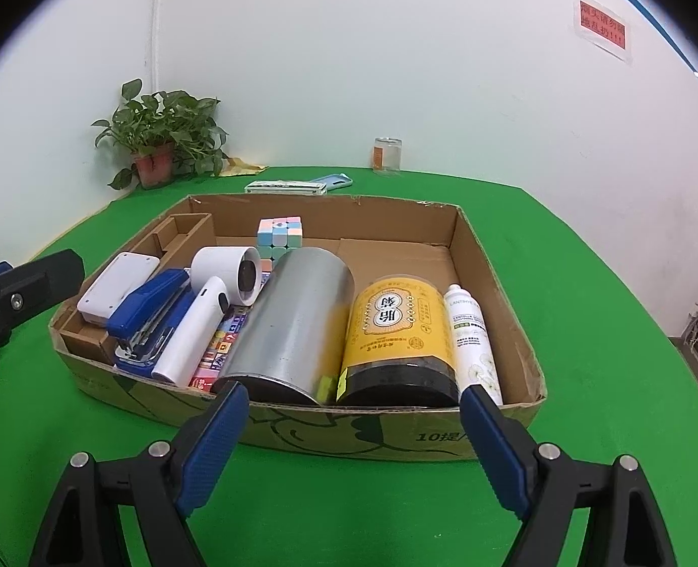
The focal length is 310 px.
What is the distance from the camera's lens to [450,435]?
0.570 feet

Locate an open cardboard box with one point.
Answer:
(496, 273)

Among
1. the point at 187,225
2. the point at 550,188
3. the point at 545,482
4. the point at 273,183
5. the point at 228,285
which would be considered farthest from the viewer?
the point at 550,188

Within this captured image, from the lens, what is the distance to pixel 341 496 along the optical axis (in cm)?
17.7

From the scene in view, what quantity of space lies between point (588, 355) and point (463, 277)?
19.4 centimetres

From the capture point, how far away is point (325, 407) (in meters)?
0.17

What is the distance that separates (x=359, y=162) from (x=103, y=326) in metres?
0.89

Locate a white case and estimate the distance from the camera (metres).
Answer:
(116, 288), 0.254 metres

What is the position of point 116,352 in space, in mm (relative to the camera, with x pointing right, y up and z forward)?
(-208, -59, 214)

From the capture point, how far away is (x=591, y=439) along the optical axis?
0.20m

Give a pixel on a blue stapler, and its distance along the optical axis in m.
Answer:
(148, 308), 0.227 m

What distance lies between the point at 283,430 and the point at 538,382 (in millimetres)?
172

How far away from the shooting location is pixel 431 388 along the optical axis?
16.9 cm

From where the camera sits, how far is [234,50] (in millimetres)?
750

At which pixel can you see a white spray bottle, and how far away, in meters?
[469, 339], 0.239 meters

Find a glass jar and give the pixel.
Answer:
(387,153)

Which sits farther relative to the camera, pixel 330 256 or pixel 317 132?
pixel 317 132

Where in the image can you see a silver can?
(296, 324)

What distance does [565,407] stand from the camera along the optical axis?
9.05 inches

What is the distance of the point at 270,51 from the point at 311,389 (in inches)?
40.02

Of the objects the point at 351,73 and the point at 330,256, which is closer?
the point at 330,256

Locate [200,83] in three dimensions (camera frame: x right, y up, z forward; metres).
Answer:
(-0.505, 0.691, 0.810)

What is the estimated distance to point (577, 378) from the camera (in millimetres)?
258
